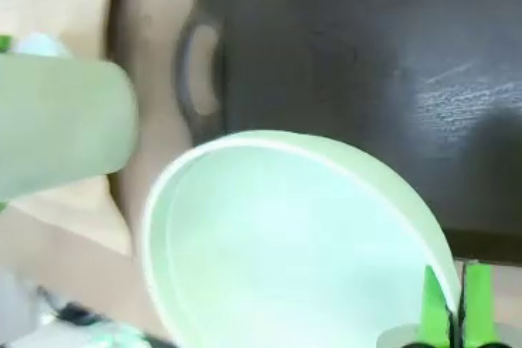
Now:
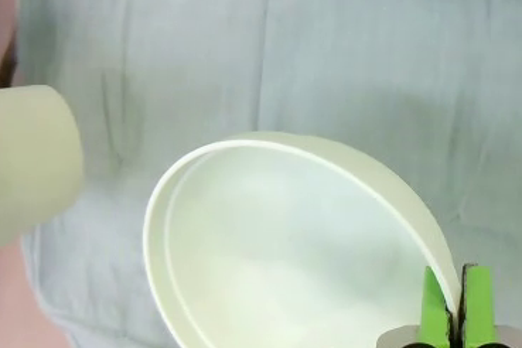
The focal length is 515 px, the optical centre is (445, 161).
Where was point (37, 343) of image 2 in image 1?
hidden
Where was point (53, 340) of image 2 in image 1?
hidden
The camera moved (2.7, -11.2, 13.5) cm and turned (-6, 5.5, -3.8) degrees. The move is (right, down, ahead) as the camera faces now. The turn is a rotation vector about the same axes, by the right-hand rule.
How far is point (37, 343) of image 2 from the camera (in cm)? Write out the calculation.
Match in image 1: hidden, so can't triangulate
Depth ≈ 33.7 cm
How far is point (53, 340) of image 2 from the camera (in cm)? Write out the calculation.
Match in image 1: hidden, so can't triangulate
Depth ≈ 33.0 cm
